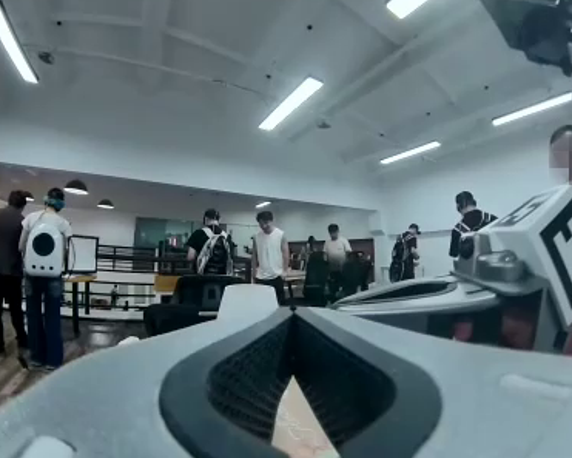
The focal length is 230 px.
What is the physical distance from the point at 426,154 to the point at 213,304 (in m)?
5.326

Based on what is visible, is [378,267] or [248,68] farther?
[378,267]

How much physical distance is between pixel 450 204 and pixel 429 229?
72.1cm

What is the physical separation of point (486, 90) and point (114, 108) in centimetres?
590.9

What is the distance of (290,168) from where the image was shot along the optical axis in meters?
4.489

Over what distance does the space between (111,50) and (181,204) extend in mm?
3940

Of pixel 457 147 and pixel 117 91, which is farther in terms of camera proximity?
pixel 457 147

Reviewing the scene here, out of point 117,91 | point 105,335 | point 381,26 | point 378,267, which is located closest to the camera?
point 381,26

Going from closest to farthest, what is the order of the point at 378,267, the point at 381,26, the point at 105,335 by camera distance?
the point at 381,26, the point at 105,335, the point at 378,267

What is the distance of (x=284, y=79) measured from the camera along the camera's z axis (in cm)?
299.2

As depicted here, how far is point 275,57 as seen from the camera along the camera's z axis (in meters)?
2.610

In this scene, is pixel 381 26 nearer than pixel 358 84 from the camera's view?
Yes

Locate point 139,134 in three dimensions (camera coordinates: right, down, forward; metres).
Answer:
(-2.351, -1.429, 3.179)

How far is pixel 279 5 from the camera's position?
72.40 inches

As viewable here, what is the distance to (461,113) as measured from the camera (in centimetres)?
306.7

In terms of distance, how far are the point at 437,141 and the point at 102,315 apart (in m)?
6.065

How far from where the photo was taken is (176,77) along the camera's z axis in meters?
2.940

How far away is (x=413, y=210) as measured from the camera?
4.957 m

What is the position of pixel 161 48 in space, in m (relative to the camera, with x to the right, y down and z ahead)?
(-1.735, -2.371, 2.376)

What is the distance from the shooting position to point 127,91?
3052mm

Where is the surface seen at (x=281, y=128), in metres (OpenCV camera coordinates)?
(-0.102, -1.940, 4.237)

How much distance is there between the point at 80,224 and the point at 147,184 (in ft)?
14.287

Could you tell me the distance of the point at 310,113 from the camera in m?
3.702
